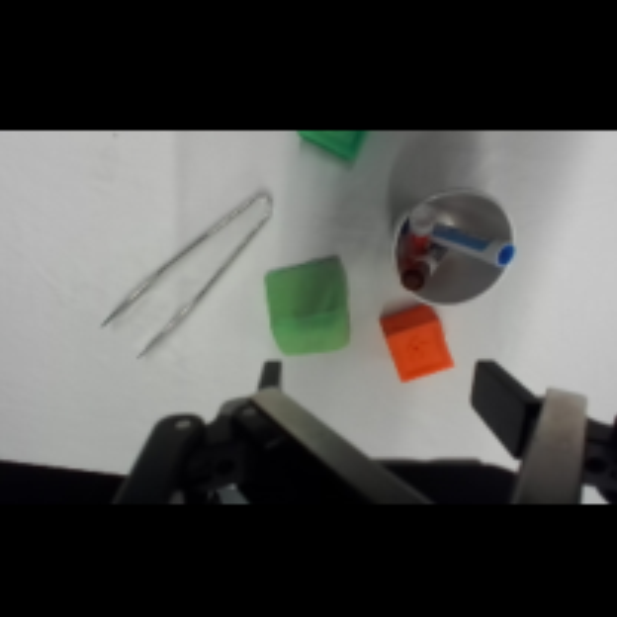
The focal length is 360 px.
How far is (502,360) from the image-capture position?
42.7 centimetres

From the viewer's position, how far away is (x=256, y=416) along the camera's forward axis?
103 millimetres

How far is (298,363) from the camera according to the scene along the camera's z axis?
1.446ft

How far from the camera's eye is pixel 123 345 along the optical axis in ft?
1.450

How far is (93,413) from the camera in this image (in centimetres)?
47.3

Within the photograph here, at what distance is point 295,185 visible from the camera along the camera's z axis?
379 mm

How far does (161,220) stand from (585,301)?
47.7 centimetres

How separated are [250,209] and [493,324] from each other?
304 mm

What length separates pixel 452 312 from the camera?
0.413 m

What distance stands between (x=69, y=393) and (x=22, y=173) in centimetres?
26.8

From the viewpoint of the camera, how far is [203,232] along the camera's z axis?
1.304 ft

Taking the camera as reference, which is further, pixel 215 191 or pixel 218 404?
pixel 218 404

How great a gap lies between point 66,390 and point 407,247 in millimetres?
459

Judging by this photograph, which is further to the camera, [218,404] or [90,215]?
[218,404]

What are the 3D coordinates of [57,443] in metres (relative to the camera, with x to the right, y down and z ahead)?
(-0.349, 0.189, 0.491)

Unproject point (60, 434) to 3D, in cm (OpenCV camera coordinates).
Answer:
(-34.2, 17.4, 48.6)

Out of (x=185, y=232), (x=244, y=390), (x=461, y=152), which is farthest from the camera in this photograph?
(x=244, y=390)

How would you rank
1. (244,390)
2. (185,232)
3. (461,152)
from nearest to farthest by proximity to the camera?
(461,152), (185,232), (244,390)

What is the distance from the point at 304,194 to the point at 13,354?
0.418 m

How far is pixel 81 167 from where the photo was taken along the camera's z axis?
38.2 cm

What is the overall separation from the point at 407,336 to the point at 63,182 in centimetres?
40.0

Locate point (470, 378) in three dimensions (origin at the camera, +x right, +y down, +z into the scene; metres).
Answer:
(0.197, 0.085, 0.436)
